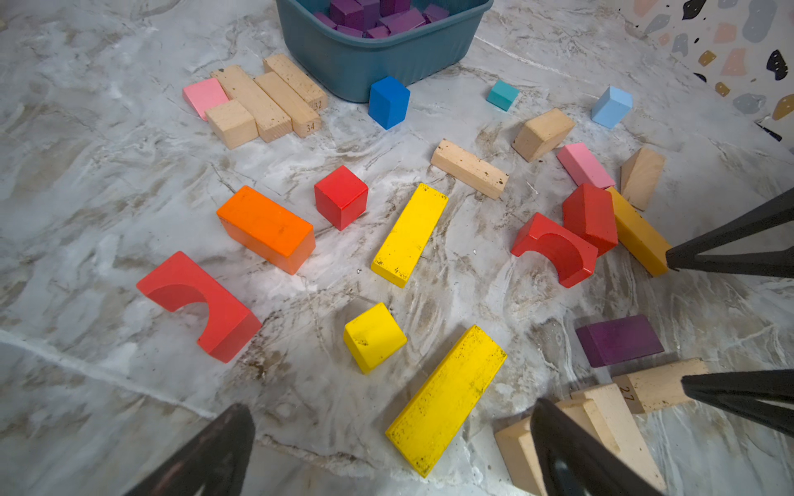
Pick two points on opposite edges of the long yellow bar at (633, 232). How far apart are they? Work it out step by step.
Actual span ≈ 3.1 cm
Edge pixels: (622, 243), (646, 221)
Span in the image = √((646 − 622)² + (243 − 221)²) = 33 px
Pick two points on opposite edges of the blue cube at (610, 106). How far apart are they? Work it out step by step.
Actual span ≈ 3.6 cm
Edge pixels: (600, 98), (623, 117)
Span in the image = √((623 − 600)² + (117 − 98)²) = 30 px
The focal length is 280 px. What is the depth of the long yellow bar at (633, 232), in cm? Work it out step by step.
Depth = focal length × actual span ÷ span in the image = 280 × 3.1 ÷ 33 = 26.3 cm
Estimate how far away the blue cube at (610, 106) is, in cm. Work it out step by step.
Depth = focal length × actual span ÷ span in the image = 280 × 3.6 ÷ 30 = 33.6 cm
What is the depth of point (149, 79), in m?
0.259
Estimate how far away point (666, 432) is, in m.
0.198
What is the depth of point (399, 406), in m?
0.175
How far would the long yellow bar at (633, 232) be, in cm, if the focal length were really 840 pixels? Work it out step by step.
Depth = focal length × actual span ÷ span in the image = 840 × 3.1 ÷ 33 = 78.9 cm
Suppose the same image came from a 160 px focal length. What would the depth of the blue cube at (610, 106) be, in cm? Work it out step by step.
Depth = focal length × actual span ÷ span in the image = 160 × 3.6 ÷ 30 = 19.2 cm
